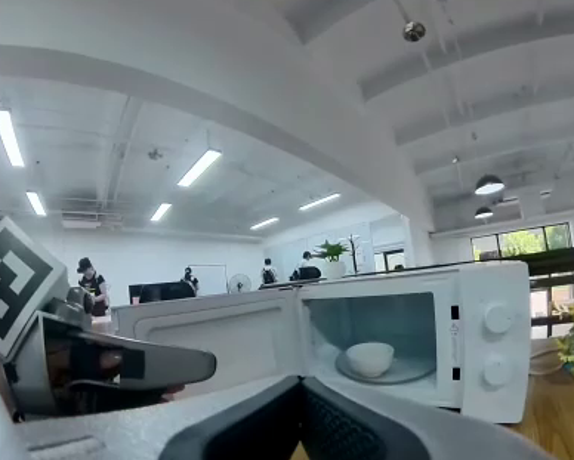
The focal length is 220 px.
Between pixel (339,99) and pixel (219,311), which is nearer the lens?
Pixel (219,311)

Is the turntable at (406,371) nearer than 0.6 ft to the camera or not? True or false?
False

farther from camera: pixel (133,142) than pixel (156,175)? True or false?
False

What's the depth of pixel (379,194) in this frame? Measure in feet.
About 9.7 ft

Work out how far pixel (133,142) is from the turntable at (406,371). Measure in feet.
About 13.8 ft

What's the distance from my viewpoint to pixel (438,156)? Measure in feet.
About 12.7 ft

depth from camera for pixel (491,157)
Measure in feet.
About 11.3 ft

